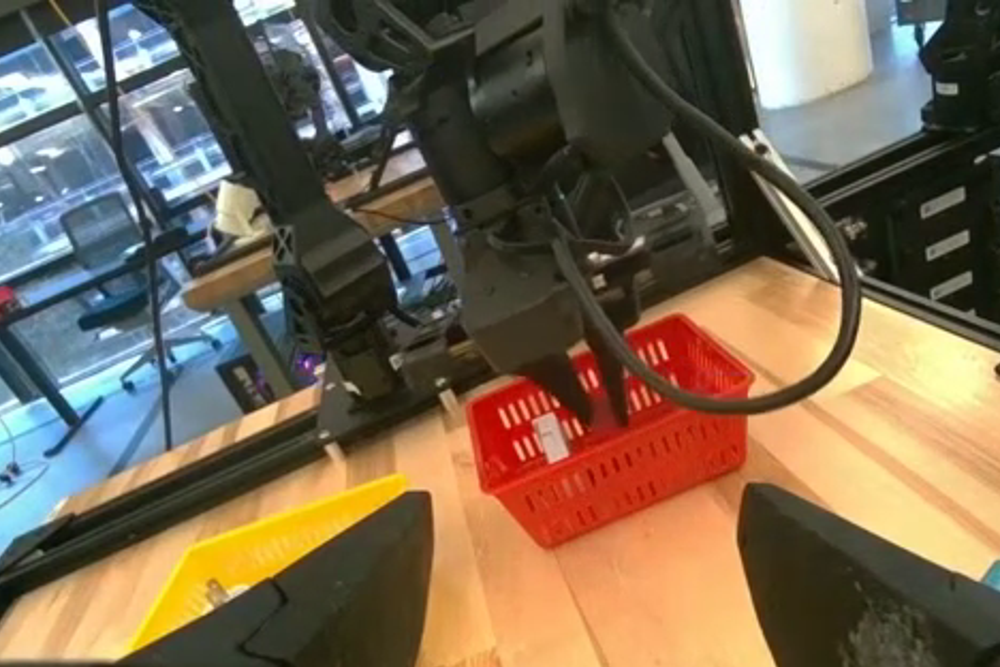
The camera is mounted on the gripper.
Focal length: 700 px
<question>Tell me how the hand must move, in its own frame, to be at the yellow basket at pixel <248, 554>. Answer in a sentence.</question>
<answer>You'd move 18.2 centimetres to the left, 18.1 centimetres down and 26.4 centimetres forward.</answer>
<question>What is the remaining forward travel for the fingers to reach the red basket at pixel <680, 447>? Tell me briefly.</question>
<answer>Approx. 23.7 centimetres.</answer>
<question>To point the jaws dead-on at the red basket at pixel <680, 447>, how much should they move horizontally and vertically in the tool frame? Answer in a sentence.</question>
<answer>In the gripper's frame, pointing the fingers straight at the red basket at pixel <680, 447> calls for a shift of 6.8 centimetres to the right and 9.7 centimetres down.</answer>
